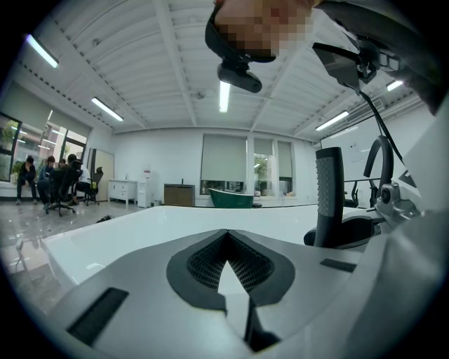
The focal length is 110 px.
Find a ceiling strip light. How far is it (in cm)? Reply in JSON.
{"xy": [225, 95], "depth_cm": 180.8}
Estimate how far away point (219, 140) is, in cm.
352.2
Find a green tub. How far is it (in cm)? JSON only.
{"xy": [236, 200], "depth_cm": 262.9}
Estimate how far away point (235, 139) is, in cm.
359.5
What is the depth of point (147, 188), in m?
2.760
